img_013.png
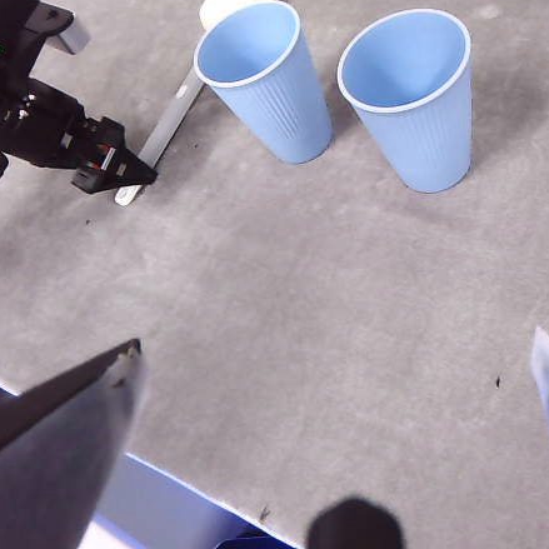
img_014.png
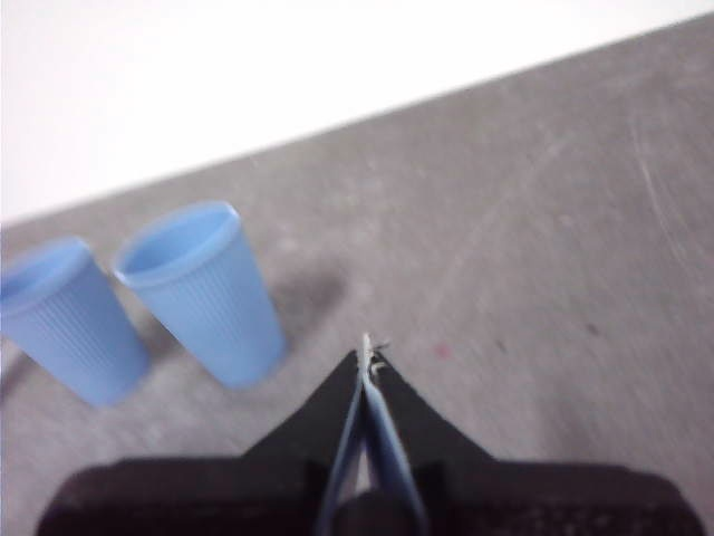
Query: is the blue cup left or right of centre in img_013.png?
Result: right
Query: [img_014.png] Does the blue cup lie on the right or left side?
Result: left
